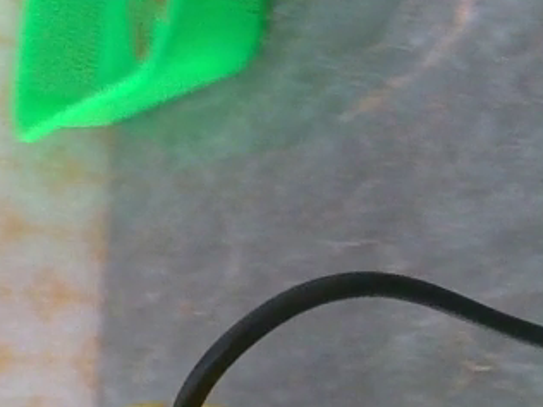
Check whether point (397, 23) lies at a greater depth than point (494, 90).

Yes

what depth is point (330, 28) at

Close to 45 centimetres.

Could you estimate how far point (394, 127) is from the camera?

I'd say 39 centimetres.

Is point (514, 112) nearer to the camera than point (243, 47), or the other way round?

Point (514, 112), it seems.

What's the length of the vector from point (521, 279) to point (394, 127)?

I'd say 11 centimetres.

